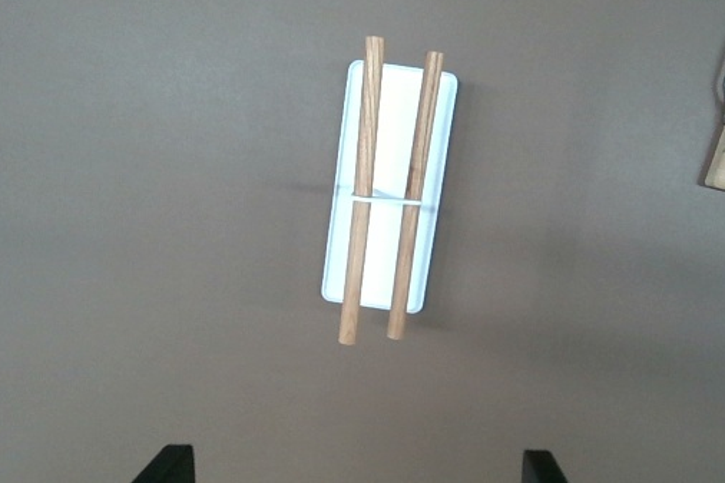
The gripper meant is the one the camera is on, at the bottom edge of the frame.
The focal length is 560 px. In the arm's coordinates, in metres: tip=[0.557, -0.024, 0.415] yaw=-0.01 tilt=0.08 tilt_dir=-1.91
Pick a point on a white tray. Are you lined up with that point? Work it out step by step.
White tray: at (400, 86)
Where the gripper would land: (392, 281)
Error right in the image ≈ 0.009 m
Error up in the image ≈ 0.174 m
Image right, in the arm's axes = (cos(yaw), sin(yaw)) = (cos(-0.01), sin(-0.01)) = (1.000, -0.010)
Image up, in the arm's axes = (-sin(yaw), cos(yaw)) = (0.010, 1.000)
Move = error right × image right + error up × image up = 0.009 × (1.000, -0.010) + 0.174 × (0.010, 1.000) = (0.011, 0.174) m
New position = tip + move = (0.557, -0.024) + (0.011, 0.174) = (0.568, 0.150) m
Distance to move = √(0.011² + 0.174²) = 0.174 m
Lined up (within 0.02 m)? 0.174 ≥ 0.02, so no
